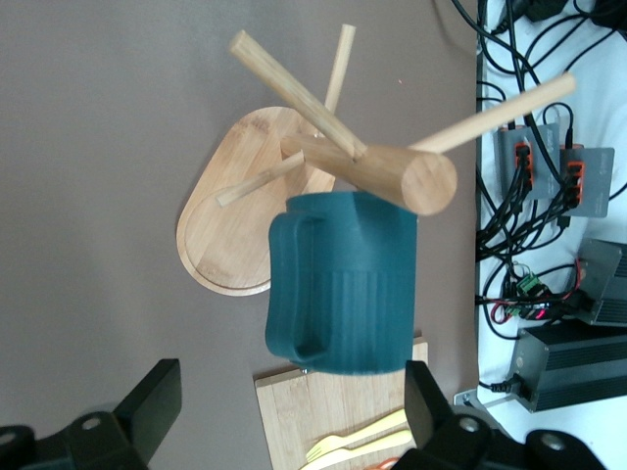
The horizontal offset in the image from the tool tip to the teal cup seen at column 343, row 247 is 0.024 m right.
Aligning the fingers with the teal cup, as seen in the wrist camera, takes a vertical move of 0.055 m up.
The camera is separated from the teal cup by 0.196 m.
